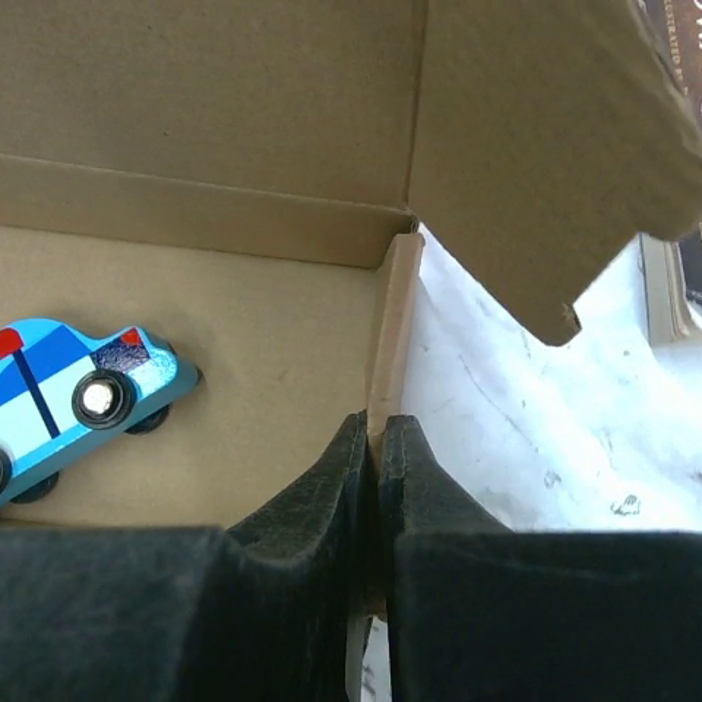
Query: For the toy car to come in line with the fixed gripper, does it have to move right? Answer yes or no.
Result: yes
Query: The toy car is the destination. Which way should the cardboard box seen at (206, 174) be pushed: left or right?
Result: left
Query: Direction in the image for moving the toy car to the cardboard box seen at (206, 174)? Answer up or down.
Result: up
